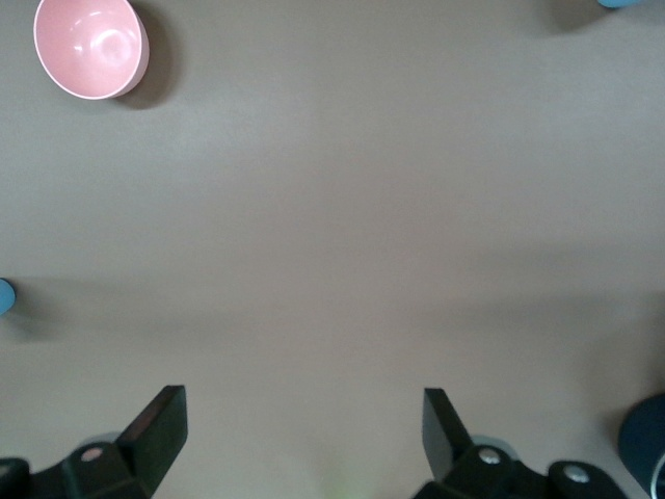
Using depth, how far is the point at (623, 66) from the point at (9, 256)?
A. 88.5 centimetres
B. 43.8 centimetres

A

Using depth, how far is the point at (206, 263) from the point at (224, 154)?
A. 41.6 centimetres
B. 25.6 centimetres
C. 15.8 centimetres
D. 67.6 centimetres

C

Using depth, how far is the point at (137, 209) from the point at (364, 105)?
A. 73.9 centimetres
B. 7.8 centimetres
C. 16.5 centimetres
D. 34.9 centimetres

D

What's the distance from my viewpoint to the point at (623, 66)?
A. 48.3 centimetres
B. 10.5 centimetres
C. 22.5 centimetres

A

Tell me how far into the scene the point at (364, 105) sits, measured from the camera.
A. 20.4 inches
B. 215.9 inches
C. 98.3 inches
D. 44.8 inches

A

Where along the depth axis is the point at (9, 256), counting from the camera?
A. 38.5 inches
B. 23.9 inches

B

